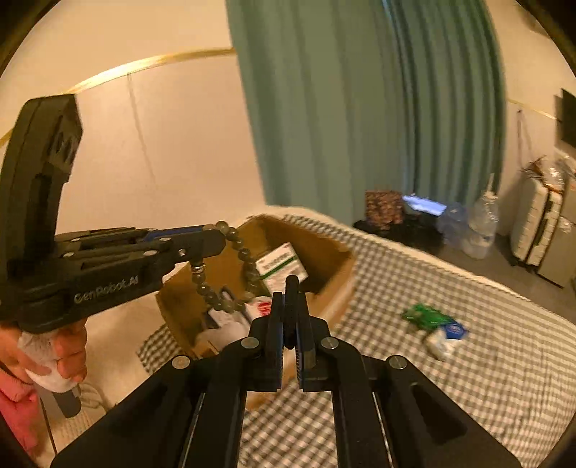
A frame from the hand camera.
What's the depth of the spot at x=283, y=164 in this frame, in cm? 79.7 cm.
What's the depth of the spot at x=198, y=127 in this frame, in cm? 47.3 cm.
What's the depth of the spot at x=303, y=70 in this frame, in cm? 66.9 cm.
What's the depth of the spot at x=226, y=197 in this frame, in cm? 60.5 cm.
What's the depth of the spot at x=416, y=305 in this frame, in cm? 34.8 cm.
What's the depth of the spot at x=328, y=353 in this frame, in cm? 7.7 cm.
